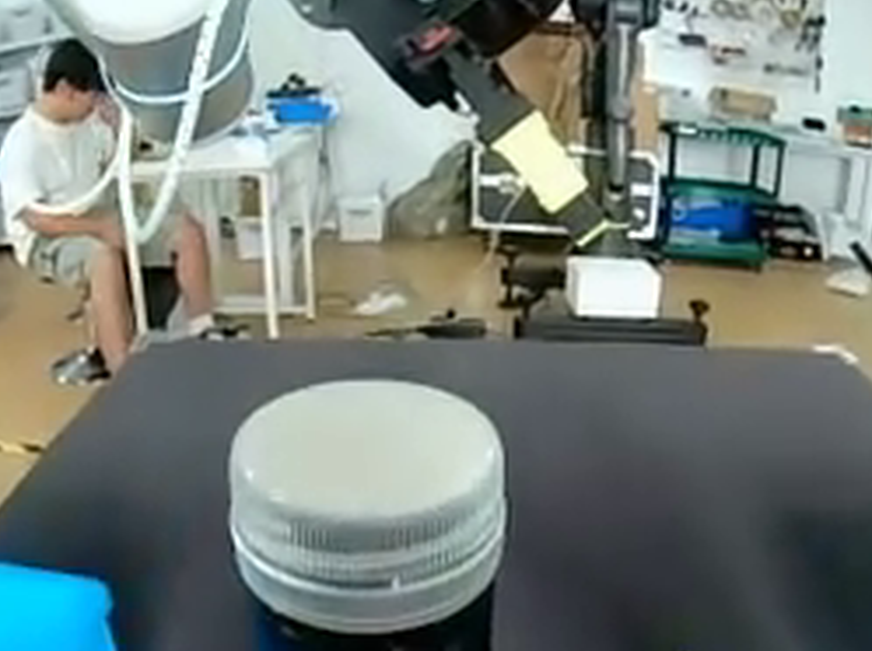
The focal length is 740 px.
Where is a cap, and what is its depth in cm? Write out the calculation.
Position in the image: (362, 484)
Endpoints: (232, 507), (502, 507)
Size in the image = 502 - 232 = 270 px
True size: about 3.5 cm
Depth = focal length * true size / size in the image = 740 * 3.5 / 270 = 9.6 cm
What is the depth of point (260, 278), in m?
3.034
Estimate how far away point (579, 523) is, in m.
0.424
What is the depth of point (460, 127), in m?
3.917
